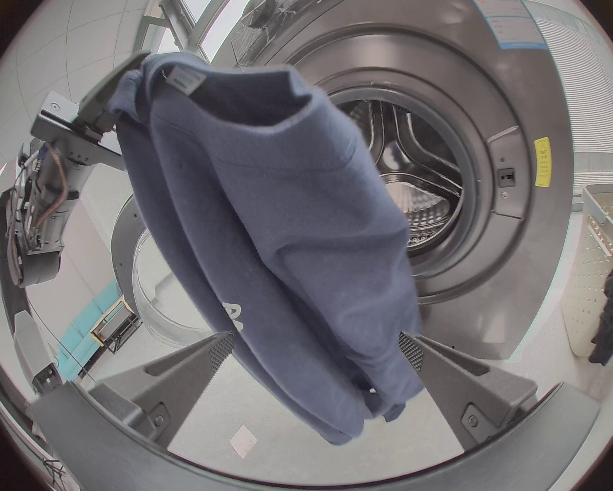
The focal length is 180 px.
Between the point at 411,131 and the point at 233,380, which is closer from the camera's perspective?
the point at 411,131

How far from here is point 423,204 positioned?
461 mm

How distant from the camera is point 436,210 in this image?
446 mm

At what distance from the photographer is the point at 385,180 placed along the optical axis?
0.49 meters

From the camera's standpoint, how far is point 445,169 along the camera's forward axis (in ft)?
1.20

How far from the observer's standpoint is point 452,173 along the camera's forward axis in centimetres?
36.1

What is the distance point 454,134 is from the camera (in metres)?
0.14

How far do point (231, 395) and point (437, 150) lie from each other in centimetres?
107.4

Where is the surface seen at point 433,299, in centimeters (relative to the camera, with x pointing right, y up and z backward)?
(24.0, -10.4, -28.4)

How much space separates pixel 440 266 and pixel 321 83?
1.075 feet

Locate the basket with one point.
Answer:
(602,214)

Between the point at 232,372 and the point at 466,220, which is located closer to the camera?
the point at 466,220

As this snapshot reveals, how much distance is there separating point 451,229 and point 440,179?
24.3 cm

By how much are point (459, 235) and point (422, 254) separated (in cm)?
9.1

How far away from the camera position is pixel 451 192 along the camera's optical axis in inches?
15.36

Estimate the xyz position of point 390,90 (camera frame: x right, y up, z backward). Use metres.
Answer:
(0.095, 0.178, -0.150)

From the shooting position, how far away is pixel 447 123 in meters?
0.14

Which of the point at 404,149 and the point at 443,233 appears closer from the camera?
the point at 443,233

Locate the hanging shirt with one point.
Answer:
(284, 207)
